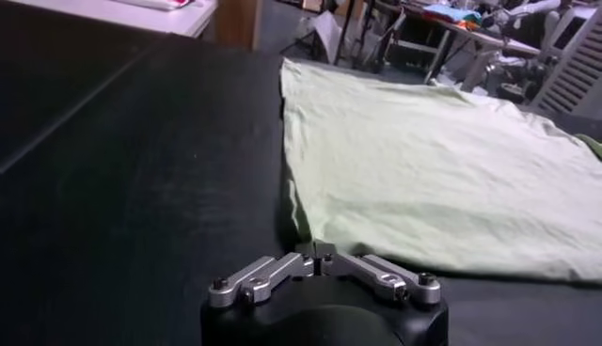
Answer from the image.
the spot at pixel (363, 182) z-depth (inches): 12.7
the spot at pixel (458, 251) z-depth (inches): 10.6
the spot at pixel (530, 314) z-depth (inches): 9.4
